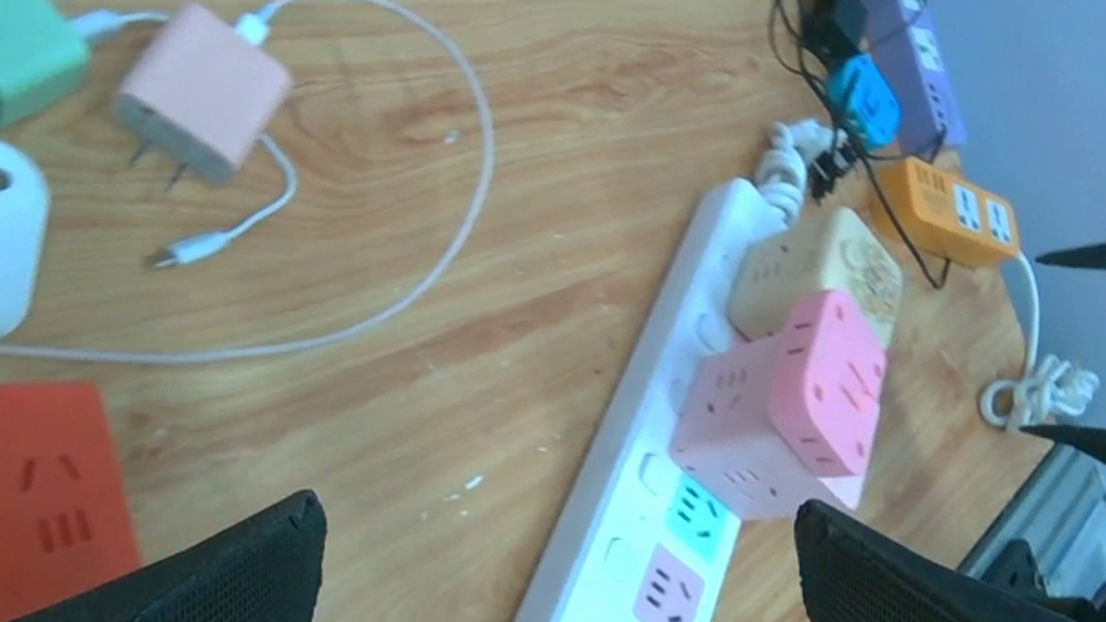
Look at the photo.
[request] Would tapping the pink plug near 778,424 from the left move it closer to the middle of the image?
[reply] no
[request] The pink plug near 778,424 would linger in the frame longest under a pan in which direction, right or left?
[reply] right
